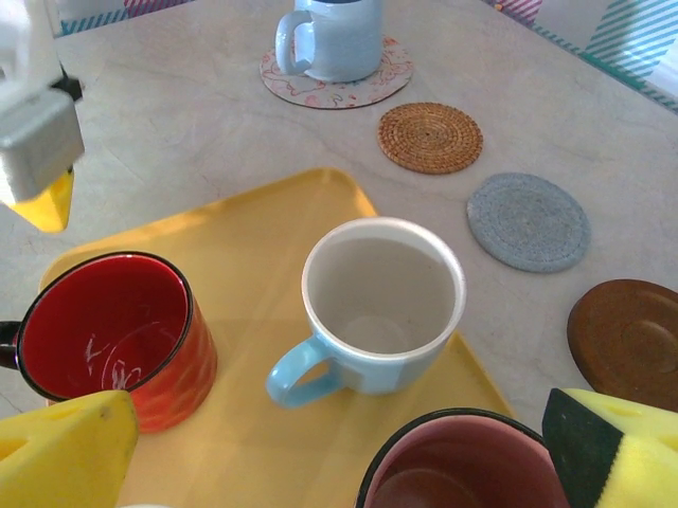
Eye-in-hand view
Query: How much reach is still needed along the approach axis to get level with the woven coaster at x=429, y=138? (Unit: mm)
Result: 364 millimetres along the approach axis.
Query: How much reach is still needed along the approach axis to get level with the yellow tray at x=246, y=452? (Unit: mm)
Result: 111 millimetres along the approach axis.
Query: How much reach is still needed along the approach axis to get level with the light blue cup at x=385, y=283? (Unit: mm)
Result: 167 millimetres along the approach axis.
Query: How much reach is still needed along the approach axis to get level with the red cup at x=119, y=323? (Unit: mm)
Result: 161 millimetres along the approach axis.
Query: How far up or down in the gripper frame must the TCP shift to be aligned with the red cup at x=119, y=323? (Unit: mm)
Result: For the arm to point straight at the red cup at x=119, y=323, its up/down shift in the tool frame is 92 millimetres down.
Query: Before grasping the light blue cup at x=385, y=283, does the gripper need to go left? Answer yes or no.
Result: No
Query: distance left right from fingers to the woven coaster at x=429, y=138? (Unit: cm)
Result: Estimate: 9.4 centimetres right.
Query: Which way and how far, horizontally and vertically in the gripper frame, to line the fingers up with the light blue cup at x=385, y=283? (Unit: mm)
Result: Move the gripper 31 millimetres right and 63 millimetres down.
